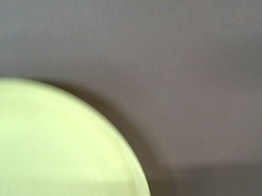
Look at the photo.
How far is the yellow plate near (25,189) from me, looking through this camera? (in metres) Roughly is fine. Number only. 0.24
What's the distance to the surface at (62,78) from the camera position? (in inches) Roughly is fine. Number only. 9
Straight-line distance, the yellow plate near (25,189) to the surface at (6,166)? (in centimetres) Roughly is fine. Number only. 2
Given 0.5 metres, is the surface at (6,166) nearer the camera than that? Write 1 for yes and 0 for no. 1
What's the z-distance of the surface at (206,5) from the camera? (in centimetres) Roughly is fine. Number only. 20
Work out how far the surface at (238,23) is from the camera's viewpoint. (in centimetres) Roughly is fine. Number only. 20
